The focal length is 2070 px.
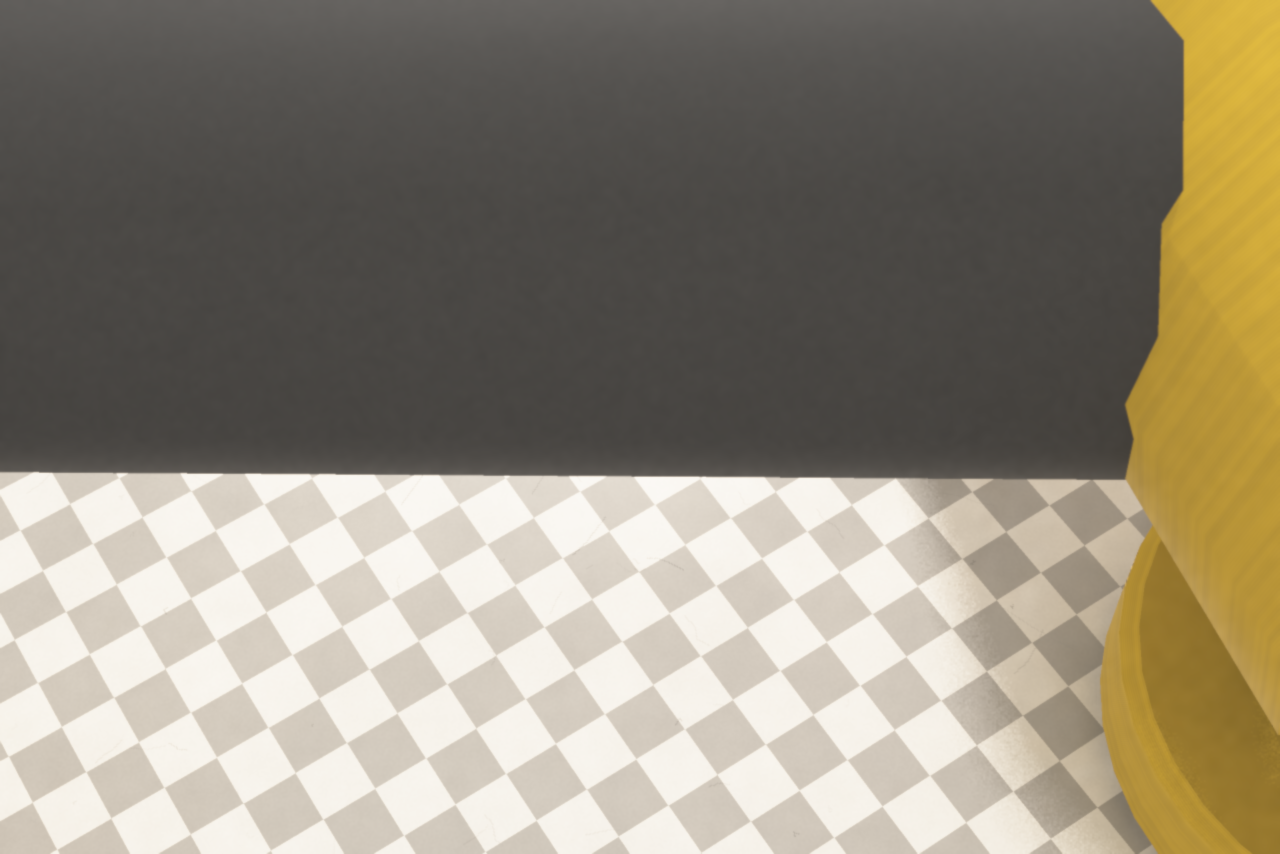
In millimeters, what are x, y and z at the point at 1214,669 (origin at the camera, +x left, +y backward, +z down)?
(-134, -485, 57)

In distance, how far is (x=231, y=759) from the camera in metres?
0.515

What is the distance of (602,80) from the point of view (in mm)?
264

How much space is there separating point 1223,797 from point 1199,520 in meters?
0.233

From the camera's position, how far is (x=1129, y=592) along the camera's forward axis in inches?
19.64

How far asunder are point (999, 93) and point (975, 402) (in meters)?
0.040

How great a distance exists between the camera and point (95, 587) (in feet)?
1.776

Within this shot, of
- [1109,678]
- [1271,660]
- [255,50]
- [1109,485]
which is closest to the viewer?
[1271,660]

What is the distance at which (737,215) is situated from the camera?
26.0 centimetres

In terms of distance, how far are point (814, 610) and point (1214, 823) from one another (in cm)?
11.6

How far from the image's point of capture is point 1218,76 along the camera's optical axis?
0.247 m

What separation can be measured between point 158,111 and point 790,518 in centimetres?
30.0

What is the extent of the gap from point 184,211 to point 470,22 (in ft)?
0.148

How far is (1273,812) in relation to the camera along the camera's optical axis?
0.466 metres

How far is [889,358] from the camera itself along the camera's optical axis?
0.869ft

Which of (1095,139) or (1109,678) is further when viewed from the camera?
(1109,678)

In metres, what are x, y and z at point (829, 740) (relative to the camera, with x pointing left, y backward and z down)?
(-0.047, -0.515, 0.078)

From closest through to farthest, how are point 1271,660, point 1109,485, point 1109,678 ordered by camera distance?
point 1271,660, point 1109,678, point 1109,485

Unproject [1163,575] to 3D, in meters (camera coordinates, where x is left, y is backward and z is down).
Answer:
(-0.126, -0.498, 0.036)

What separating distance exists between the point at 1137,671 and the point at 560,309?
0.859ft

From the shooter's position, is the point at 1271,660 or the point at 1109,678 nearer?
the point at 1271,660

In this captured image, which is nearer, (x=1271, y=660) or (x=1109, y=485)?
(x=1271, y=660)

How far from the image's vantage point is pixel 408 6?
274mm
